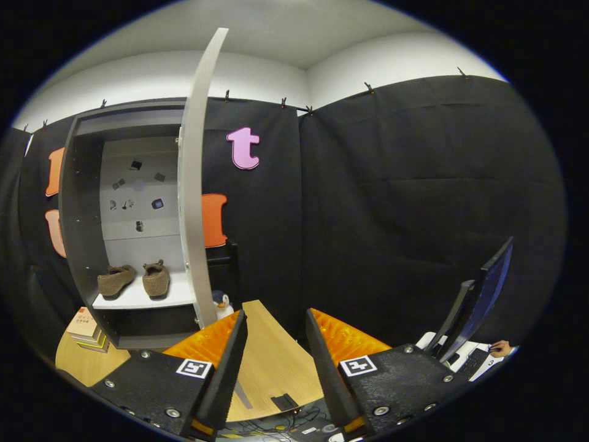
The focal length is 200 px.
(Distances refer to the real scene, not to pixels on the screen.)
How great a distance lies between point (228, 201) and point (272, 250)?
378 mm

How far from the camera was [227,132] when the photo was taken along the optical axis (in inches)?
34.32

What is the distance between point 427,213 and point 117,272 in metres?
1.09

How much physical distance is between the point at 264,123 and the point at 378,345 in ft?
3.70

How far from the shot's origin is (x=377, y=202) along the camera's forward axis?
800mm

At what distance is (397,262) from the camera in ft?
2.39

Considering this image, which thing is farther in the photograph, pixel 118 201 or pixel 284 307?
pixel 284 307

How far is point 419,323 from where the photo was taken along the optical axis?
60.2 cm

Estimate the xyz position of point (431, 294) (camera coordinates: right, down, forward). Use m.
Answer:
(0.535, 0.310, 0.587)

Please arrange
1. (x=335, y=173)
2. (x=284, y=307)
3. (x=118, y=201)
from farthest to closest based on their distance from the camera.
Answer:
1. (x=284, y=307)
2. (x=335, y=173)
3. (x=118, y=201)

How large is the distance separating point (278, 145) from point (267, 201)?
36.2 centimetres

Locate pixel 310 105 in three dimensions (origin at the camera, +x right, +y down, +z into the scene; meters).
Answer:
(0.129, -0.904, 1.159)

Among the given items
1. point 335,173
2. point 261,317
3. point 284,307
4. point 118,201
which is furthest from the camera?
point 284,307

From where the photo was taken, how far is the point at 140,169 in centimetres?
58.5

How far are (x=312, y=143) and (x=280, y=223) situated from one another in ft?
1.79

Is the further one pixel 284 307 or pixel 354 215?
pixel 284 307

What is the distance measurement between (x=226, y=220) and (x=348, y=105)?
899 mm

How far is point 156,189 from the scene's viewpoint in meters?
0.63

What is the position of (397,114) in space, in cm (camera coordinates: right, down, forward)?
(43.8, -50.5, 64.2)

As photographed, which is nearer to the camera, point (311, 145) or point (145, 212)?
point (145, 212)

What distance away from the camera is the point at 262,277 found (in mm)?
1047

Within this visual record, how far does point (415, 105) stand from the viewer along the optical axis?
559 mm

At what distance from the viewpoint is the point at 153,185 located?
2.039ft
